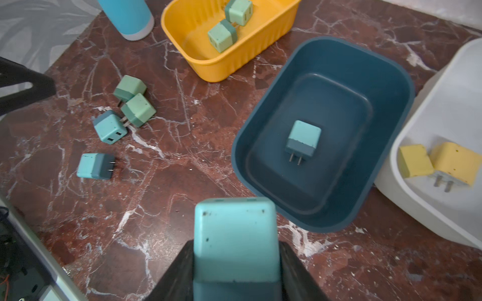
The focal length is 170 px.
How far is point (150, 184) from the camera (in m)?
0.296
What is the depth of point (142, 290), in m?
0.254
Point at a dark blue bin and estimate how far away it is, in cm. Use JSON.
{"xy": [340, 88], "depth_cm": 29.3}
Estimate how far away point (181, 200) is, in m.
0.282
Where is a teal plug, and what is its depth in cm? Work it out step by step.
Position in the image: (303, 137)
Edge pixels: (297, 156), (309, 124)
Apparent span = √((309 − 297)² + (156 − 124)²) = 34 px
Real span ≈ 5.0 cm
Distance from the camera = focal length × real span / apparent span = 170 × 5.0 / 34 = 25.0 cm
